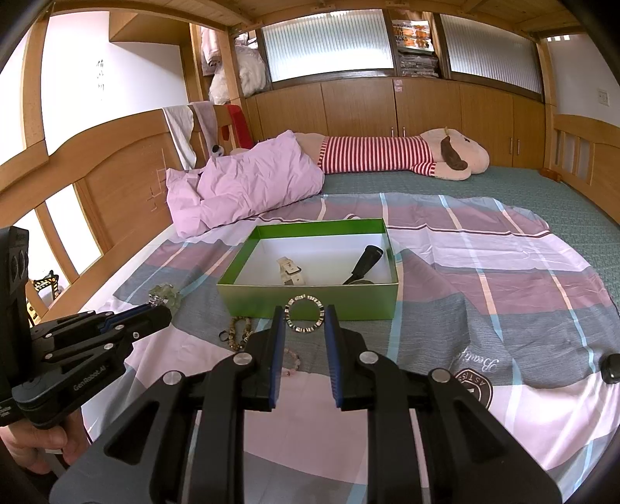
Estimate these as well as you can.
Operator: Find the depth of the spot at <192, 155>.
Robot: 81.6 cm
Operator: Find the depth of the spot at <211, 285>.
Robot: 48.0 cm
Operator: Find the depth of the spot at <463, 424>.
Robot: 4.4 cm
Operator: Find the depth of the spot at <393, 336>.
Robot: 31.2 cm
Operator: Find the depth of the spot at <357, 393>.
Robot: 6.4 cm
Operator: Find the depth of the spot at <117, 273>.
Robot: 54.6 cm
